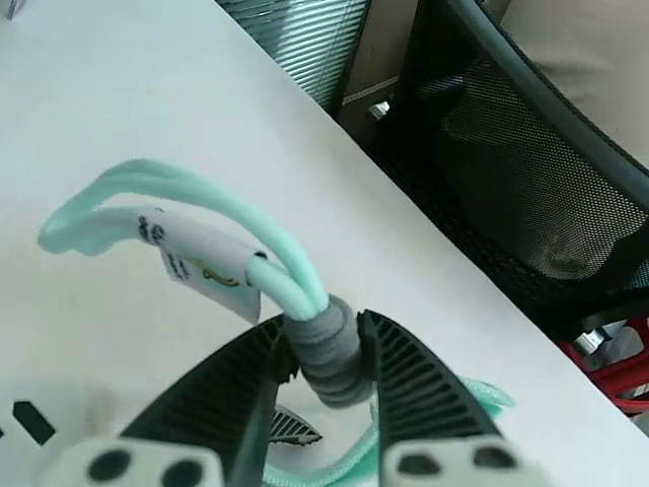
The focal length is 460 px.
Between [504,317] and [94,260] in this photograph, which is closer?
[94,260]

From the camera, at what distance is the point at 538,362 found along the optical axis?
1.632 ft

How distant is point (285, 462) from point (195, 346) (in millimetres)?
116

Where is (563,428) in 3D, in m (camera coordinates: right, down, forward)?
(0.234, 0.190, 0.473)

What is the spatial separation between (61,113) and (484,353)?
1.535ft

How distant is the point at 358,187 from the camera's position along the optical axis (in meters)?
0.509

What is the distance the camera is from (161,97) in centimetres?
46.2

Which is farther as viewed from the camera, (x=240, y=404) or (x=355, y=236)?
(x=355, y=236)

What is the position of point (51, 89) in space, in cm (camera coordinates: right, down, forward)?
(-26.2, -14.1, 42.0)

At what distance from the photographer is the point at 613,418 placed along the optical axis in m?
0.503

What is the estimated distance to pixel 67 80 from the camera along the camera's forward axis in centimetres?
43.1

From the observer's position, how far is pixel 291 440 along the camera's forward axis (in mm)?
361

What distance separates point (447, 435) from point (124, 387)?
1.049 ft

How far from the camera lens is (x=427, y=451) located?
7.7 centimetres

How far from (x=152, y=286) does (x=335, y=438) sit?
0.197 meters

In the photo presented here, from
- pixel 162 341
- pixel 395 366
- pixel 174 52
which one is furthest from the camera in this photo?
pixel 174 52

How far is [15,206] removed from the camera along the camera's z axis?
36.4cm
